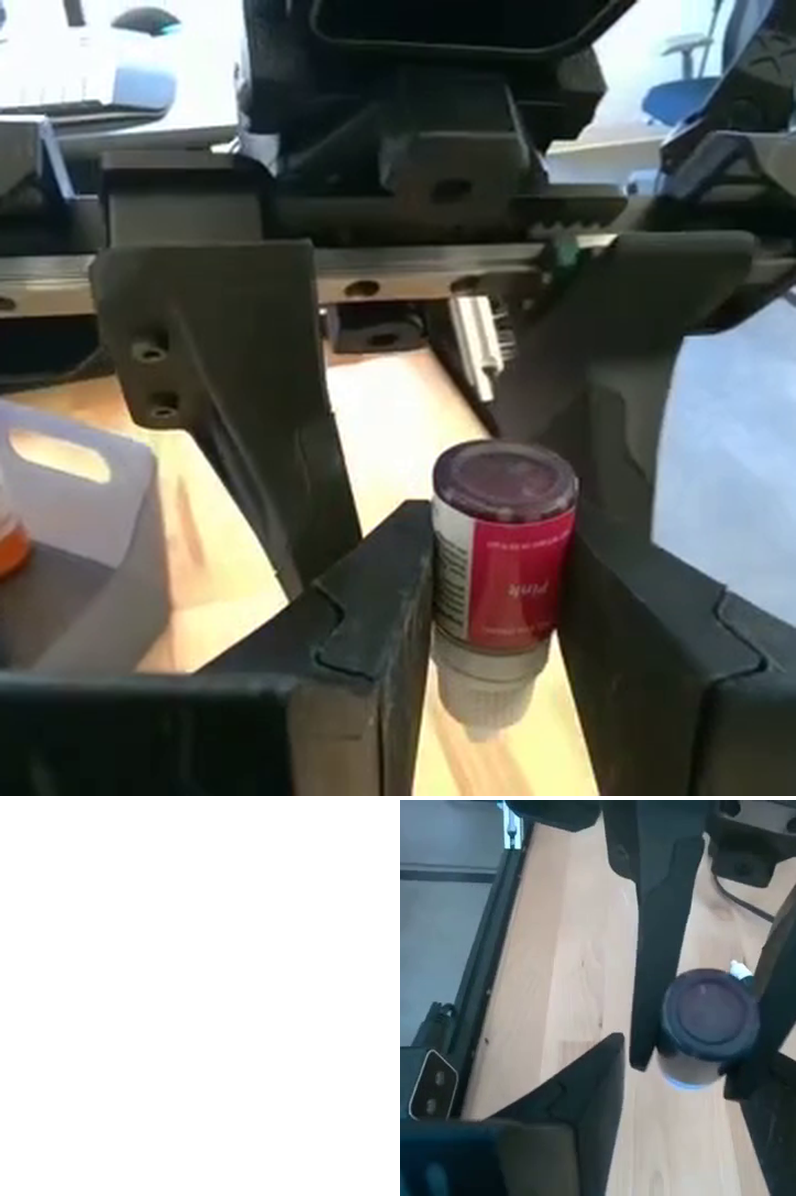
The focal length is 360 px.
Query: Tell me the up/down offset of the dark round cap near x=707, y=1011 relative to the end effector's line of sight in the wrist image. Use a full sentence.
Result: The TCP, moving up or down in the tool frame to center on the dark round cap near x=707, y=1011, needs to go 2.5 cm up.
Query: how much do we shift the wrist sideways to center the fingers on the dark round cap near x=707, y=1011
Use a full sentence.
Result: The lateral offset of the dark round cap near x=707, y=1011 from the gripper fingertips is 0.3 cm right.
